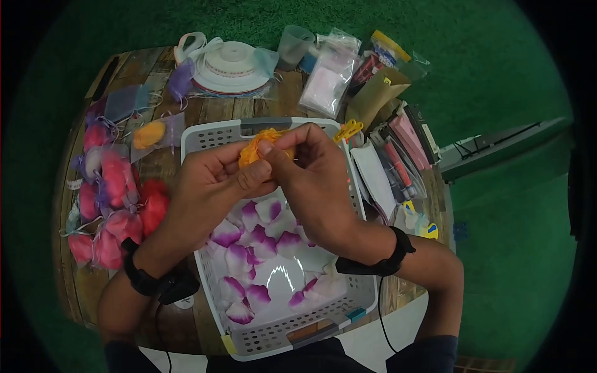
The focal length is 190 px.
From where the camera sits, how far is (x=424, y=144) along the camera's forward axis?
1.140 feet

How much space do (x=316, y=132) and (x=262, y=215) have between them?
0.561 feet

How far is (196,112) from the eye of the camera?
0.322 metres

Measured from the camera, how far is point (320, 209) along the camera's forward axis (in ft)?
0.551

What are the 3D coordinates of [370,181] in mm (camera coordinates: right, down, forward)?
(161, -20, 366)

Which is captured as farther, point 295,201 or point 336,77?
point 336,77

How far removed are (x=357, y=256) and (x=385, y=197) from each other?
0.238 metres

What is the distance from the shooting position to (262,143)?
192 millimetres

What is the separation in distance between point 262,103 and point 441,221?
688 millimetres

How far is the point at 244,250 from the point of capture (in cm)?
27.0

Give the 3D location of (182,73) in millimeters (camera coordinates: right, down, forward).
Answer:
(-215, -233, 276)

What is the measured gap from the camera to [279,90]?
1.302ft

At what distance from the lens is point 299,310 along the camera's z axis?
295mm

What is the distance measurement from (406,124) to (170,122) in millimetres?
479

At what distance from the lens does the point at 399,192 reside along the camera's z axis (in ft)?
1.354

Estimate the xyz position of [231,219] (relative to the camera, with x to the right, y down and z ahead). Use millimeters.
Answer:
(-95, 44, 292)

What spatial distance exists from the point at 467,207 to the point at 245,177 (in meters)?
2.478

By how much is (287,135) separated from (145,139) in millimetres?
258

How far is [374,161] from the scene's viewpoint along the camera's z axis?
37.7 centimetres
